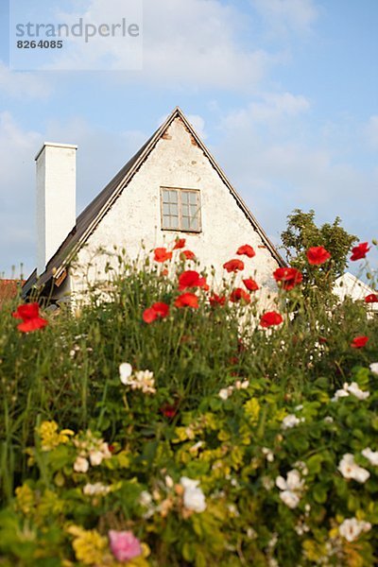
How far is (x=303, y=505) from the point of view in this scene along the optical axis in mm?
2742

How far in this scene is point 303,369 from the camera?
366cm

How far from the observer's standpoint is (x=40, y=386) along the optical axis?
3.06 metres

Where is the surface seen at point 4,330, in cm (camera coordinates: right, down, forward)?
(-98, 25, 346)

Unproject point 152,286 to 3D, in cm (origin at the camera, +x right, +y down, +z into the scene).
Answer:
(-21, 2, 373)

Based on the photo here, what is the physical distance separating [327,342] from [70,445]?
1711 mm

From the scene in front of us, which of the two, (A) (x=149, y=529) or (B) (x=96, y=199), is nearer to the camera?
(A) (x=149, y=529)

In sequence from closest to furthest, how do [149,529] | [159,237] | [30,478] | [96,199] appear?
1. [149,529]
2. [30,478]
3. [159,237]
4. [96,199]

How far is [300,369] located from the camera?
3.91 metres

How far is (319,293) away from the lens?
16.3 feet

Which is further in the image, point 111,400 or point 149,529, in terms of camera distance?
point 111,400

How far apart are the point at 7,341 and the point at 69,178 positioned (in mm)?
11109

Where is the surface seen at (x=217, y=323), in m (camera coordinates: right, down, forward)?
(0.16, 0.23, 3.70)

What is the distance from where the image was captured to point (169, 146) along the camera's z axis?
1273 cm

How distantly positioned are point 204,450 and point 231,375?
0.60 metres

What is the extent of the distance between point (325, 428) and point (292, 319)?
174 centimetres

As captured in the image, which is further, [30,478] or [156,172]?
[156,172]

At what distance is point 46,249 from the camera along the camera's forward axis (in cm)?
1364

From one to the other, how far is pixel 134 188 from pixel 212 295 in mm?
8740

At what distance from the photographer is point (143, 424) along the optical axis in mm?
3033

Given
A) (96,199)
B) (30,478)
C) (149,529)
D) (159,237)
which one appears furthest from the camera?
(96,199)

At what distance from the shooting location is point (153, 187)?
494 inches

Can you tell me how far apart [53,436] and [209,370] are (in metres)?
0.79
